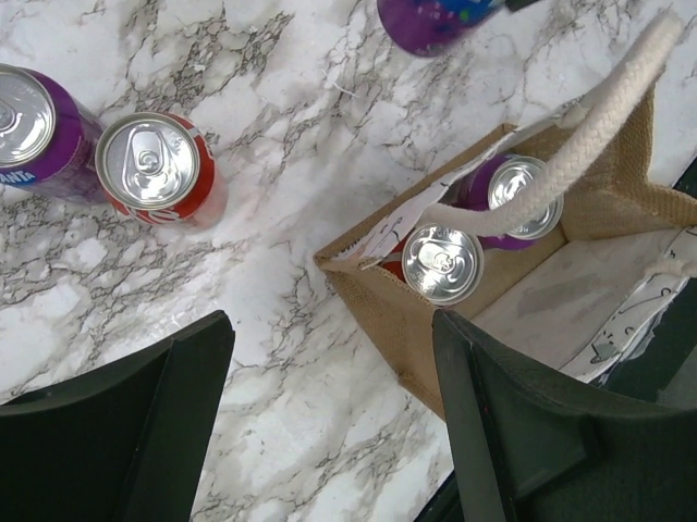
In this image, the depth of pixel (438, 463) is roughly 39 centimetres.
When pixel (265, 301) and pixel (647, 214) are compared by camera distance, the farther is pixel (265, 301).
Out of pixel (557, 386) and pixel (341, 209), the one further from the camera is pixel (341, 209).
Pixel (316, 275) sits 36 centimetres from the camera.
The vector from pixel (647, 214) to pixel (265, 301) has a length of 29 centimetres.
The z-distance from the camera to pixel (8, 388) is 32 centimetres.
